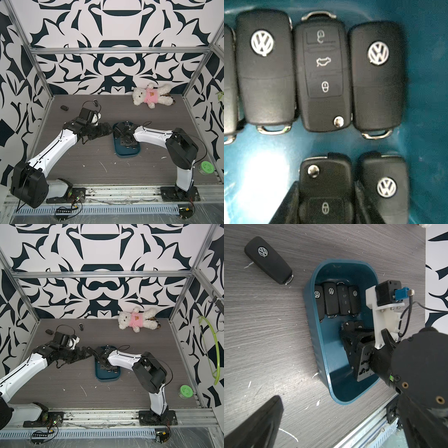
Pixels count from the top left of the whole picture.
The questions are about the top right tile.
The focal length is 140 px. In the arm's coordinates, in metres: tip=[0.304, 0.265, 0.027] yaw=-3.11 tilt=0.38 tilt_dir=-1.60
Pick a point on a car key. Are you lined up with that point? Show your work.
Car key: at (325, 177)
Where the gripper would land: (332, 187)
Gap right in the picture ≈ -0.004 m
Gap up in the picture ≈ 0.016 m
Picture right, in the arm's axes = (cos(yaw), sin(yaw)) = (cos(-3.11), sin(-3.11)) = (-1.000, -0.032)
Picture up, in the arm's axes = (-sin(yaw), cos(yaw)) = (0.032, -1.000)
Move = gap right * picture right + gap up * picture up = -0.004 * (-1.000, -0.032) + 0.016 * (0.032, -1.000) = (0.005, -0.016) m
Goal = tip + move = (0.304, 0.265) + (0.005, -0.016) = (0.309, 0.249) m
Distance to move = sqrt(0.005^2 + (-0.016)^2) = 0.017 m
Lined up (within 0.02 m)? 0.017 < 0.02, so yes
